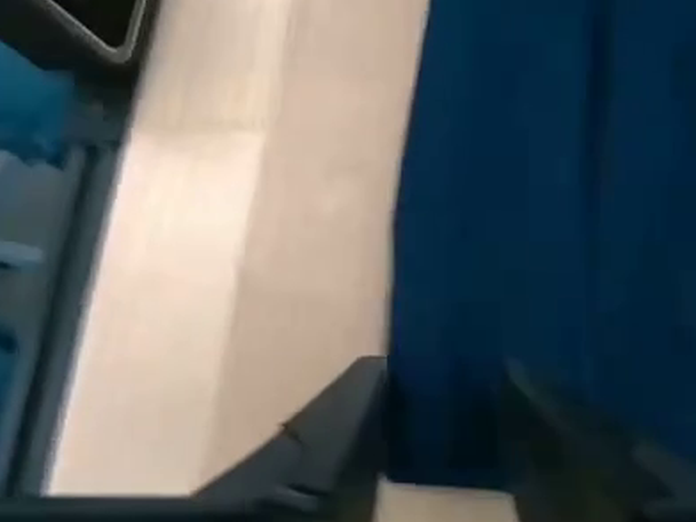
Prompt: which one is more distant the spot at (134, 300) or the towel at (672, 189)
[a] the spot at (134, 300)
[b] the towel at (672, 189)
Response: a

Prompt: which one is more distant the spot at (332, 402) or the spot at (231, 350)
[a] the spot at (231, 350)
[b] the spot at (332, 402)
Response: a

Prompt: which one is more distant the spot at (622, 201) or the spot at (592, 432)
[a] the spot at (592, 432)
[b] the spot at (622, 201)
Response: b

Prompt: which one is more distant the spot at (54, 125) or the spot at (561, 368)
[a] the spot at (54, 125)
[b] the spot at (561, 368)
Response: a

